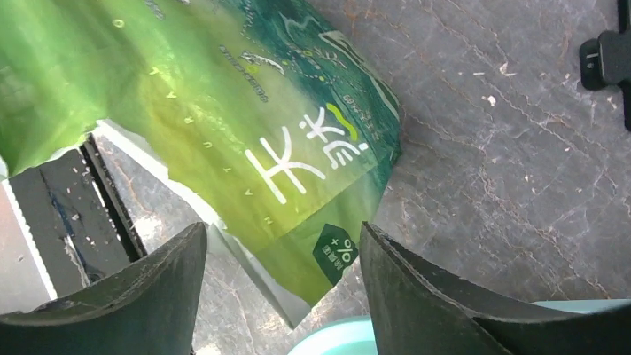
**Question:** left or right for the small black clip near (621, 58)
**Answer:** right

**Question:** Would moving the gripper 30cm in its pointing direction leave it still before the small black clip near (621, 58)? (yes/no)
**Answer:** no

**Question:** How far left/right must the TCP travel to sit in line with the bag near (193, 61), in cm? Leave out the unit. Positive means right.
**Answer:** -3.8

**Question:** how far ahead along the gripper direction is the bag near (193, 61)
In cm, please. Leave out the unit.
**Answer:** 6.6

